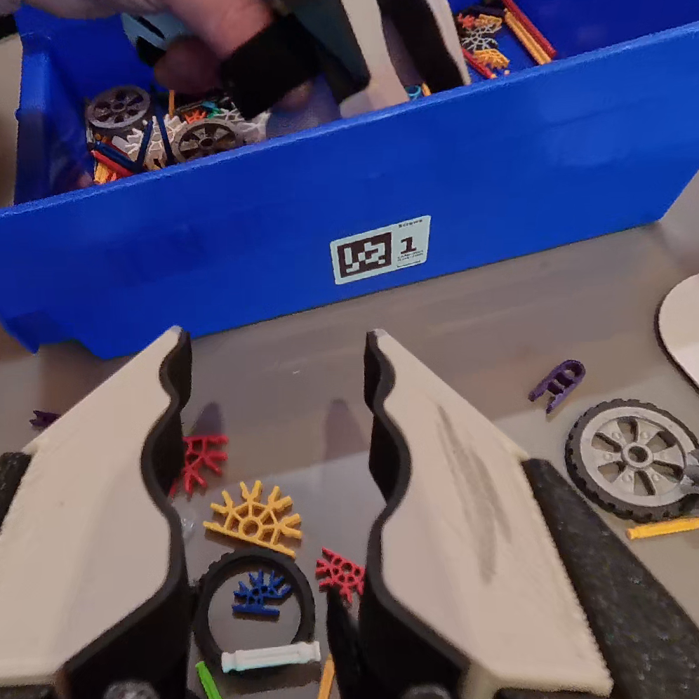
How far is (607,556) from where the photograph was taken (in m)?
0.079

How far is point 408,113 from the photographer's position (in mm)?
177

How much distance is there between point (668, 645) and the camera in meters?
0.068

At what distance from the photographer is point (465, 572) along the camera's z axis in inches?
2.91

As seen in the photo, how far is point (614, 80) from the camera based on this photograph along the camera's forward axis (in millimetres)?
191

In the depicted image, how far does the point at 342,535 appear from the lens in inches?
8.24

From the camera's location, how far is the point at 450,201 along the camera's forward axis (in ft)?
0.734

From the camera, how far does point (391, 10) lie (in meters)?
0.251

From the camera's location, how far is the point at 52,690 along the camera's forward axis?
0.179ft
